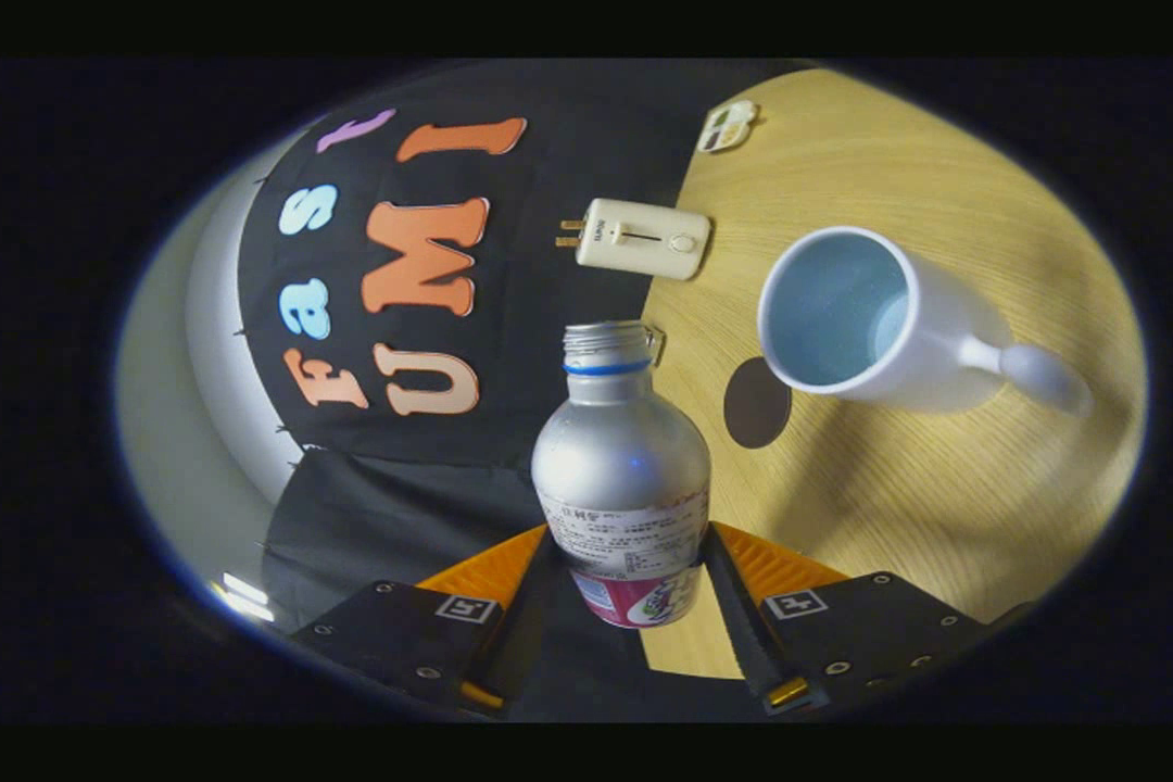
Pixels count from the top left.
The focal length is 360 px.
Query: How far should the jaws open to grab the silver metal bottle?
Options: 2.2 cm | 3.6 cm | 5.7 cm
Result: 5.7 cm
Query: How far away from the viewer does the cream plug-in timer switch sit?
Options: 10.0 cm | 39.6 cm | 78.8 cm | 19.9 cm
Result: 39.6 cm
Query: Which is more close to camera, the round dark brown coaster or the white cup?
Options: the white cup | the round dark brown coaster
Result: the white cup
Query: camera to the silver metal bottle distance pls
Options: 6.1 cm | 9.8 cm
Result: 9.8 cm
